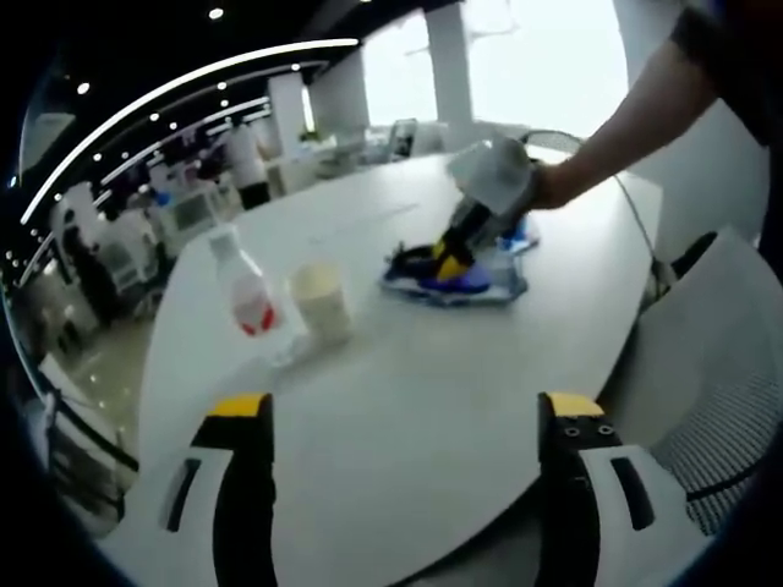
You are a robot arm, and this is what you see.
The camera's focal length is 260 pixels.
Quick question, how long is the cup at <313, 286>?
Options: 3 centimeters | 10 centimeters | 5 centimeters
10 centimeters
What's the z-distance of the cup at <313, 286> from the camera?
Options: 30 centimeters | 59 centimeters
30 centimeters
